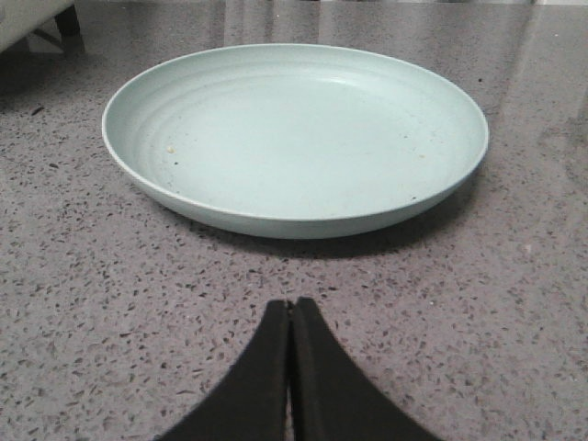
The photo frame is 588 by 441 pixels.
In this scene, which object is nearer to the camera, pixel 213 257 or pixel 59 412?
pixel 59 412

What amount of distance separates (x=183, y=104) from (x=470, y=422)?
0.764 ft

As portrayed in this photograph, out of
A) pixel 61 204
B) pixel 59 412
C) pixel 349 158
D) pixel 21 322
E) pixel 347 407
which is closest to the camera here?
pixel 347 407

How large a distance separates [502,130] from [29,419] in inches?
11.31

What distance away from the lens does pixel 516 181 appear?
24.5 centimetres

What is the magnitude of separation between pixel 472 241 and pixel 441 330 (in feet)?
0.184

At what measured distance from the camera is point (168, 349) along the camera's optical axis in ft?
0.513

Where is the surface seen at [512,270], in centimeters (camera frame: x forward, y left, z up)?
(19.3, -9.4, -2.6)

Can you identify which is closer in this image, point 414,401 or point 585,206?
point 414,401

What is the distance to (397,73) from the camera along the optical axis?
0.988ft

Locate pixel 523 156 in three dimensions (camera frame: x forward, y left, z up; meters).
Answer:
(0.267, -0.136, 0.031)

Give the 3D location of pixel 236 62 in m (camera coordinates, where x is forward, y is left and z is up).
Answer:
(0.315, 0.038, 0.102)

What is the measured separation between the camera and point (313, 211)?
0.704 feet

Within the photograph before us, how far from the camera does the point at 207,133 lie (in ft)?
0.873

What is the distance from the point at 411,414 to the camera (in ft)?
0.469

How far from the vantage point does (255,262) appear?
190 mm

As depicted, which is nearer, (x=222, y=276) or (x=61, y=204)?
(x=222, y=276)

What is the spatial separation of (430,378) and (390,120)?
17.5cm

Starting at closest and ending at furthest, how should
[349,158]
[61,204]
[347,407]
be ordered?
1. [347,407]
2. [61,204]
3. [349,158]

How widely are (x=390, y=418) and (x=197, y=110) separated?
0.251 metres

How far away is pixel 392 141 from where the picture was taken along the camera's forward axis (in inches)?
10.50

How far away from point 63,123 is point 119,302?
0.155 meters

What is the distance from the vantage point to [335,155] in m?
0.253
